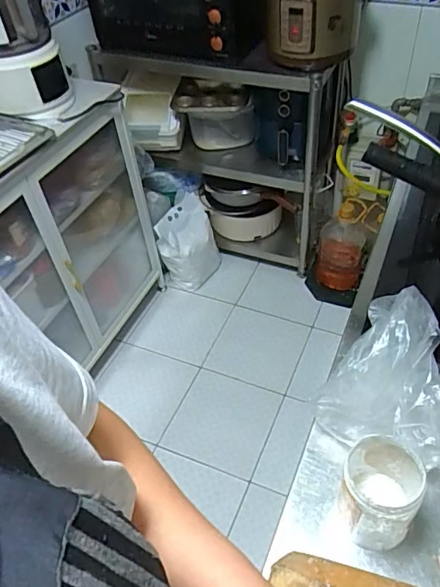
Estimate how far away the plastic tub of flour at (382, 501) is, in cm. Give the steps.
Edge pixels: (382, 436), (382, 551)
Real size: about 12.8 cm
Apparent size = 551 - 436 = 115 px
Focal length: about 490 px
Depth = focal length * real size / apparent size = 490 * 12.8 / 115 = 54.5 cm
